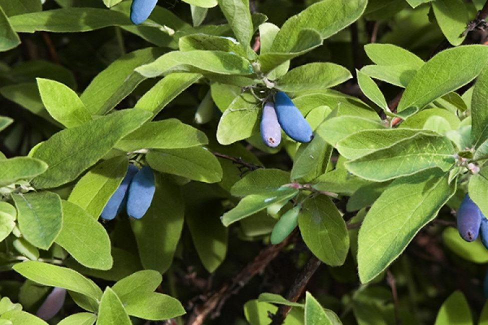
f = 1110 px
(1) How much distance separates the camera from the elongated blue berry at <118, 196>, in centimetres? Answer in JSON.
Solution: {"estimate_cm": 41.1}
(2) So how far away from us is the green leaf at <68, 20> in this picture, in centimetres? Answer in JSON.
Solution: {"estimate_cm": 45.4}
(3) Which is closer: pixel <264, 224>, pixel <143, 180>? Answer in JSON.
Solution: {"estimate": "pixel <143, 180>"}
(4) Camera-to-pale green leaf at <83, 145> range, in centimetres? Answer in JSON.
Solution: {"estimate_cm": 36.8}
(5) Could you check if pixel <482, 13> is closer to the camera than 20 centimetres? Answer in JSON.
Solution: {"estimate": false}
(6) How far is pixel <334, 103> from me, looking through this camera, in centimetres? Answer in JSON.
Solution: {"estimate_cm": 40.4}
